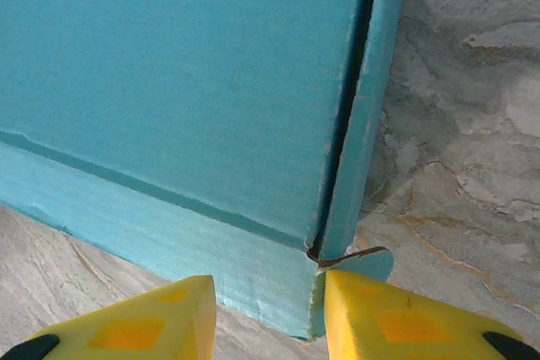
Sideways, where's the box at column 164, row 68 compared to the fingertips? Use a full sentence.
Lining my fingers up with the box takes a sideways move of 2.7 centimetres left.
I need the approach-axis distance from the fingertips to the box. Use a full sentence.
For the fingertips to be even with the box, the arm must advance 3.3 centimetres.
